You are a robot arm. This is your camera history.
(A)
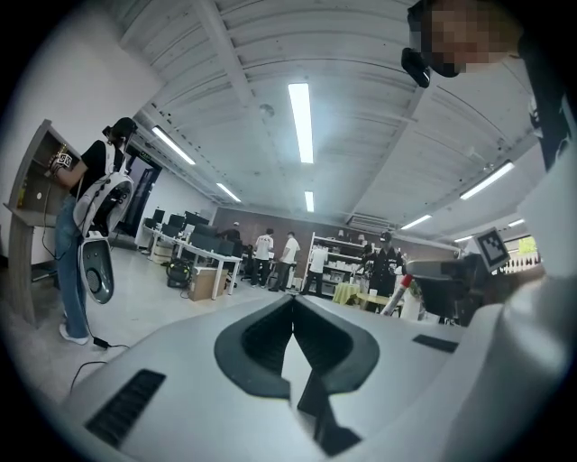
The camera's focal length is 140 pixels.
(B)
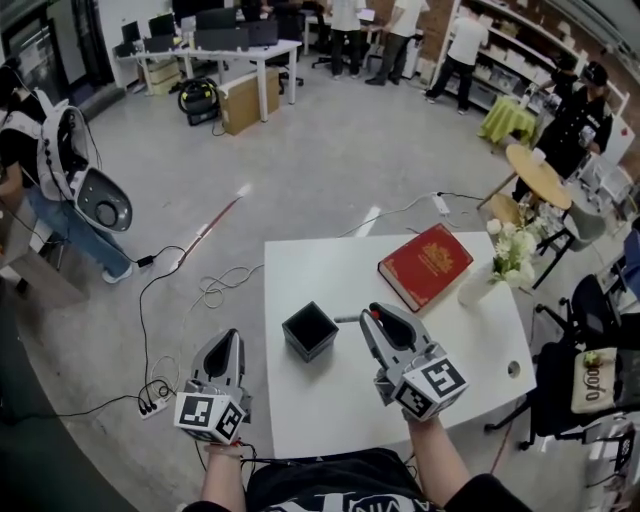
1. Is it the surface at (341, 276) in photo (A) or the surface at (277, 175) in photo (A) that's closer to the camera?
The surface at (277, 175) in photo (A)
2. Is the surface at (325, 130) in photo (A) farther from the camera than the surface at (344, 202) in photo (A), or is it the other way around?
The surface at (344, 202) in photo (A)
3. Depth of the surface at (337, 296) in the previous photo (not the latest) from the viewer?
2.86 metres
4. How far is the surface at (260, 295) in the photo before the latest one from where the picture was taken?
2.87 metres
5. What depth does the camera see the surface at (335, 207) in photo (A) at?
4.25 metres
